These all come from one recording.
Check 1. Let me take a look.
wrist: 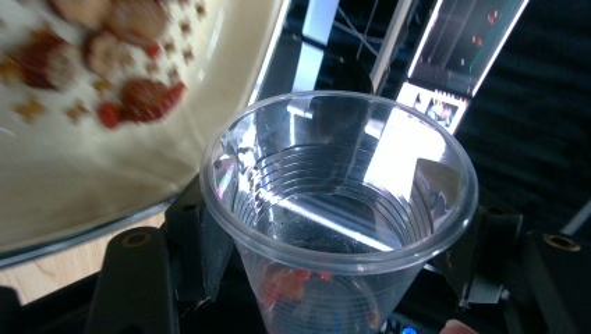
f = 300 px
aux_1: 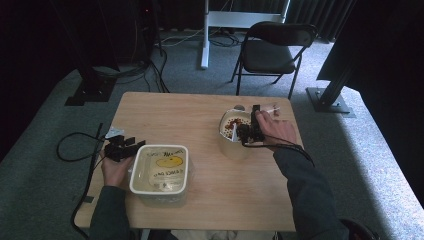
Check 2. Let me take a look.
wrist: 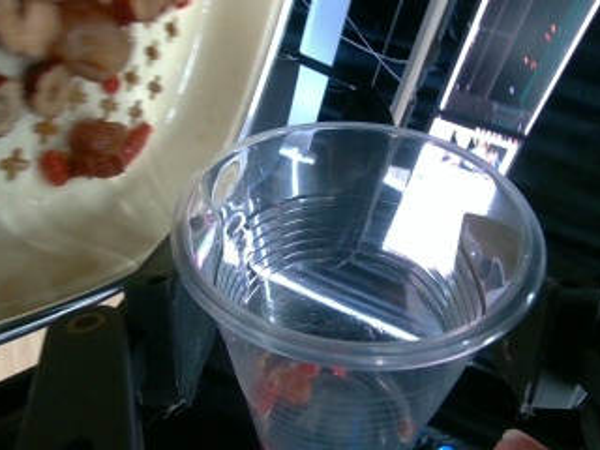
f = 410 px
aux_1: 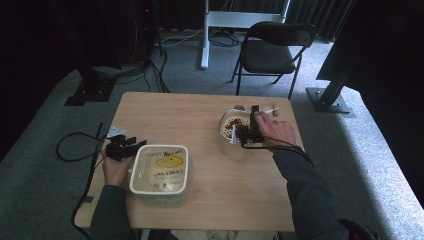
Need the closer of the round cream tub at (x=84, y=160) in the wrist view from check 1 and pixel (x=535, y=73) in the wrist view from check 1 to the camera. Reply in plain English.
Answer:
The round cream tub at (x=84, y=160) in the wrist view from check 1 is closest.
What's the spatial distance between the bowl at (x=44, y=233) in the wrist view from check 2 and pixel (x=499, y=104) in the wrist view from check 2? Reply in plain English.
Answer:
1.73m or so.
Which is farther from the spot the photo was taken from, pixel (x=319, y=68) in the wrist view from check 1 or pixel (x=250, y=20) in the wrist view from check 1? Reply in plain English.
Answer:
Pixel (x=319, y=68) in the wrist view from check 1 is the more distant one.
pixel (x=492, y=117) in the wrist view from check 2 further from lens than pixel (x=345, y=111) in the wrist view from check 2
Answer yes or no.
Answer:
yes
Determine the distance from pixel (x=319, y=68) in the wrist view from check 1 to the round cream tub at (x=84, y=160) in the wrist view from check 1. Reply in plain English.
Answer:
Around 1.55m, point to point.
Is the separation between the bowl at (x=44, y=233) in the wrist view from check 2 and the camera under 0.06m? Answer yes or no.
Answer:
no
